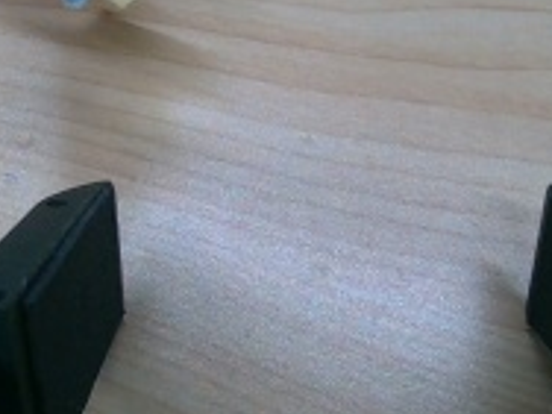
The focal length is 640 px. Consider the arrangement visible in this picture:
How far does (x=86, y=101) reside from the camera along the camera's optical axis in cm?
12.4

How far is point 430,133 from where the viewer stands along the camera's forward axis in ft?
0.40

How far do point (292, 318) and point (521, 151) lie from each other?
54 mm

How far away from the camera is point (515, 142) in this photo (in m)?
0.12

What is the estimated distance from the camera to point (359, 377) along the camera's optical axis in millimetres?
98

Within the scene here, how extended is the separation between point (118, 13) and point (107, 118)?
27mm

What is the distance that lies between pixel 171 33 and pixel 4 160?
0.04 metres

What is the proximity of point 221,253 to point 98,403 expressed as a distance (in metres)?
0.03

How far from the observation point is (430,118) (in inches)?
4.80

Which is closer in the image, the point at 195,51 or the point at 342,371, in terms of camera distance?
the point at 342,371

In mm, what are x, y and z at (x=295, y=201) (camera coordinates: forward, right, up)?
(113, 3, 1)

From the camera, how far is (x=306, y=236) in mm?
110

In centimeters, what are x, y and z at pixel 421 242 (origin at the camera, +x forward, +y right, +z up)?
(11.0, 2.5, -0.6)

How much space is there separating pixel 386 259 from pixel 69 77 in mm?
71

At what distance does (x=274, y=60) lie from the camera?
12.9cm

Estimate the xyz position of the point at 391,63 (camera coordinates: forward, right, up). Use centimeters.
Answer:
(12.9, 2.3, 2.9)

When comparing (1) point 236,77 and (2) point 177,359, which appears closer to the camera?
(2) point 177,359

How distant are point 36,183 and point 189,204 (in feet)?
0.09

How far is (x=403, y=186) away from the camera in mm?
115

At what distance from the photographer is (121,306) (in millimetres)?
100

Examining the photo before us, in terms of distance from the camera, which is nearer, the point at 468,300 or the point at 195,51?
the point at 468,300
